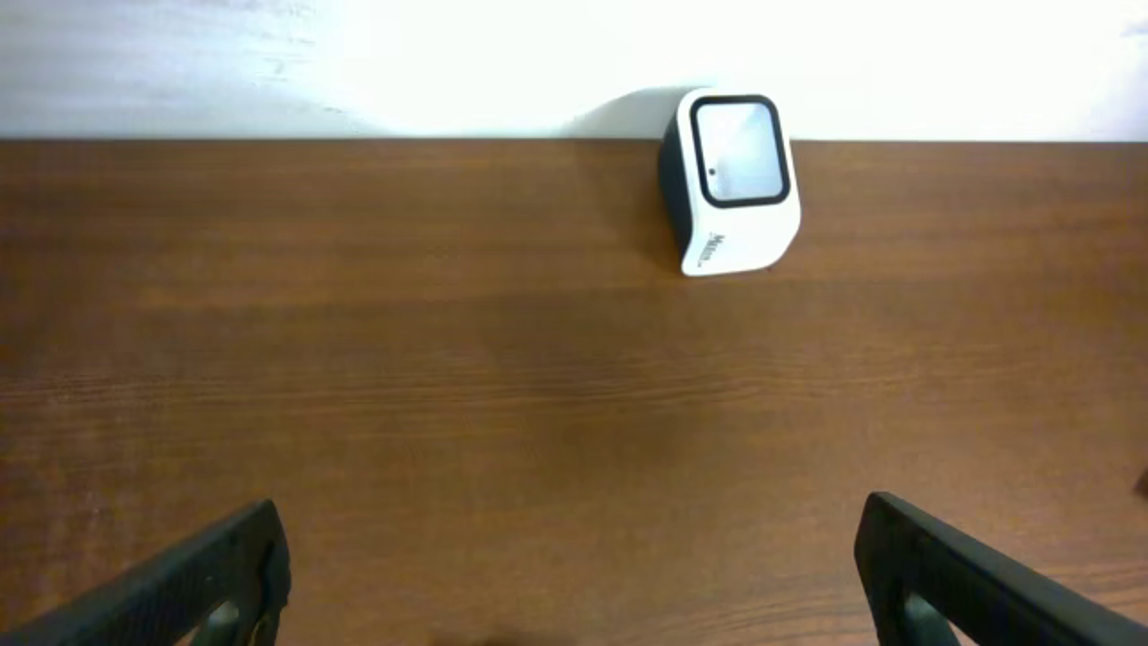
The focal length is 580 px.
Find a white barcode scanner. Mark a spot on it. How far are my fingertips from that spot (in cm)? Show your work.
Where the fingertips would meet: at (571, 531), depth ≈ 9.5 cm
White barcode scanner: at (727, 180), depth ≈ 44.1 cm
Forward = object depth - fingertip depth = 44.1 - 9.5 = 34.6 cm
Right of the fingertips ≈ 11.4 cm
Down from the fingertips ≈ -14.4 cm
Straight-line distance = √(forward² + right² + down²) = √(34.6² + 11.4² + (-14.4)²) = 39.2 cm
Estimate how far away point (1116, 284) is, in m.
0.56
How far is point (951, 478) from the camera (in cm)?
44.8
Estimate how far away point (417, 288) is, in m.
0.44
